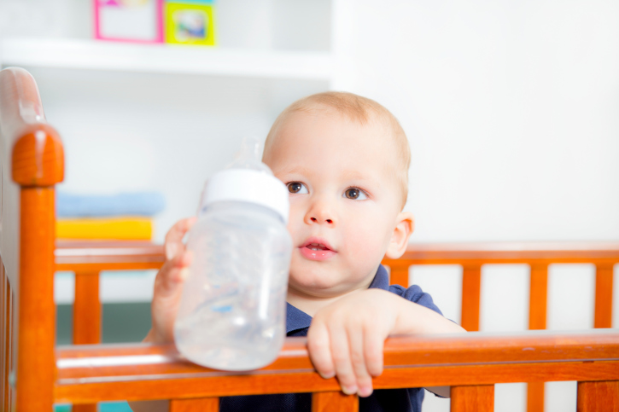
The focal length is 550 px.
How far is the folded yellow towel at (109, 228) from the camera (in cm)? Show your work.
Edge pixels: (56, 228), (152, 228)
True span: about 22.8 cm
Span in the image = 152 - 56 = 96 px
Distance = focal length * true span / span in the image = 550 * 22.8 / 96 = 130.6 cm
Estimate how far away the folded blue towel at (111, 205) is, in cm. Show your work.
Edge pixels: (56, 205), (165, 203)
True span: about 26.1 cm
Span in the image = sqrt((165 - 56)^2 + (205 - 203)^2) = 109 px
Distance = focal length * true span / span in the image = 550 * 26.1 / 109 = 131.7 cm
